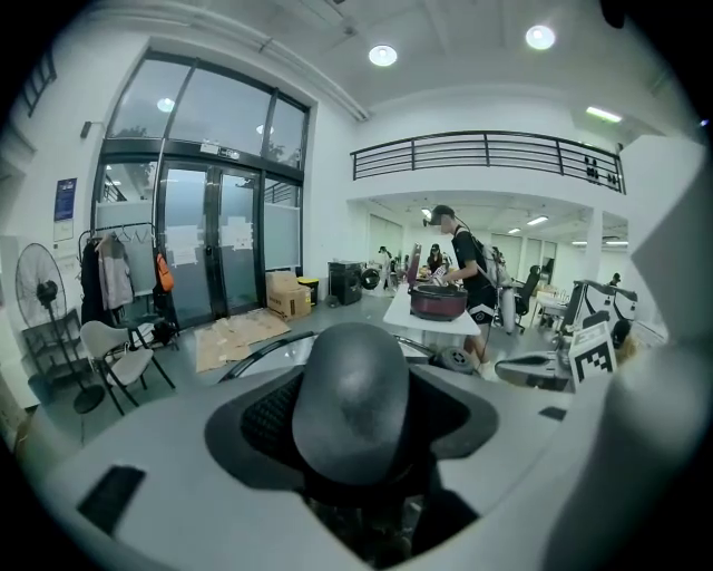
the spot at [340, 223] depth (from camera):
3.981 m
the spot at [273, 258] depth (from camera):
3.060 m
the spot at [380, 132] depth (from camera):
3.350 m
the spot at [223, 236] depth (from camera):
2.186 m
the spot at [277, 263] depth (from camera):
3.172 m
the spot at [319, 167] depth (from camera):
3.103 m
